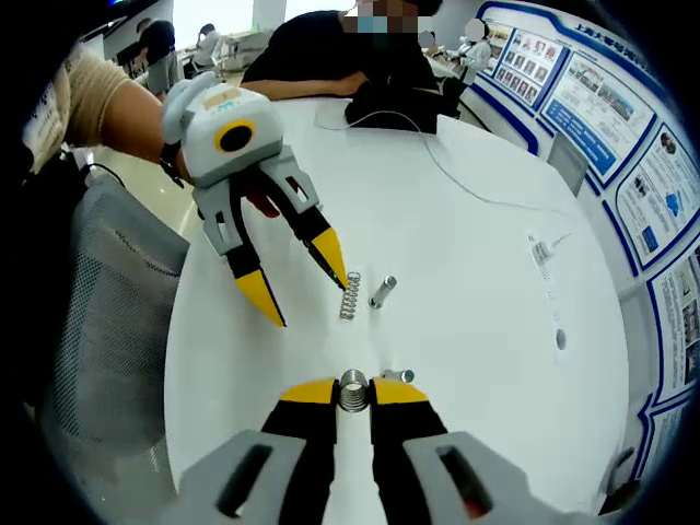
Question: What depth does the camera see pixel (330, 399) at?
Answer: 80 millimeters

Question: At what distance from the camera does the spring at (350, 389) appear?
Answer: 109 millimeters

Question: Estimate how far from the lens pixel (418, 231) is.
Answer: 318 millimeters

Question: Tell me whether pixel (217, 277) is closer to the camera than pixel (259, 371). (yes/no)
Answer: no

